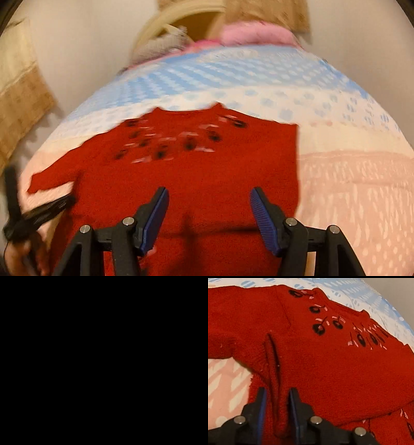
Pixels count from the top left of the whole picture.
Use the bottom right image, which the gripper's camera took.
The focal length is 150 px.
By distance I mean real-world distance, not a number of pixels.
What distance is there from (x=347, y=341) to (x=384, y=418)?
12.9 cm

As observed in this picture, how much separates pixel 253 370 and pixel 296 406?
0.059 meters

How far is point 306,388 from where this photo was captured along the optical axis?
13.5cm

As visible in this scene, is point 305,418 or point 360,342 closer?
point 305,418

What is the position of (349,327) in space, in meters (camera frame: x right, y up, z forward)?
(0.074, 0.061, 0.265)

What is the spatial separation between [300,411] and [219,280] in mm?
272

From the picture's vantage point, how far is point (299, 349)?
0.159m

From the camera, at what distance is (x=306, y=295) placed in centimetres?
27.5

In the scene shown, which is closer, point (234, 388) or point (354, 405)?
point (234, 388)

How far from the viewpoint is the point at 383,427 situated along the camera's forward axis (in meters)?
0.148

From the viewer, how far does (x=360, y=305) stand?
15.86 inches

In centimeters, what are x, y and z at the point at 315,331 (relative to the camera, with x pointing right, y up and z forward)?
(0.8, 4.3, 20.7)

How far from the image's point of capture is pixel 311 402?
12.9 cm

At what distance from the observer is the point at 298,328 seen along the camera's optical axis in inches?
7.56

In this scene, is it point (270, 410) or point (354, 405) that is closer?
point (270, 410)

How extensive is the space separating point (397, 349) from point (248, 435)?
1.193ft

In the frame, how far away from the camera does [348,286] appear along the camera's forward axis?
544mm

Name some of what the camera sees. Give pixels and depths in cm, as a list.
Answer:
- red knitted sweater [328, 358]: 17.5 cm
